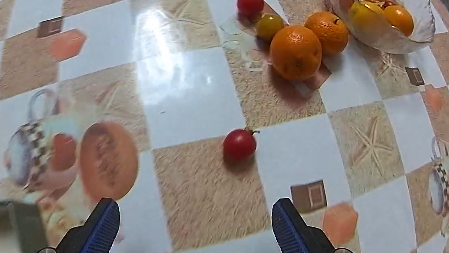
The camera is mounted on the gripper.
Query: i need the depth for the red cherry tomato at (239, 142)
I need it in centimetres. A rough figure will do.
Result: ~15 centimetres
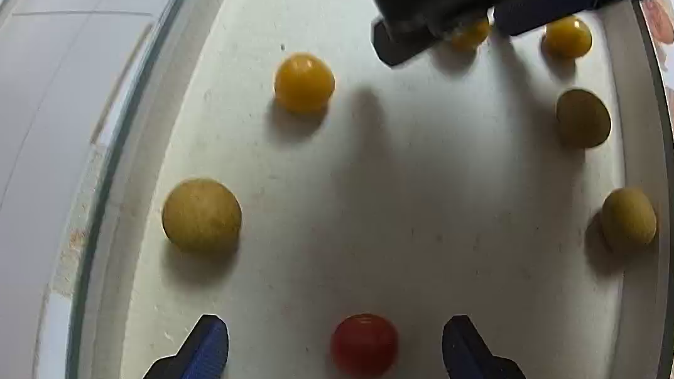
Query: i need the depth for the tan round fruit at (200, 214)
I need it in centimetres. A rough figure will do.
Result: ~11 centimetres
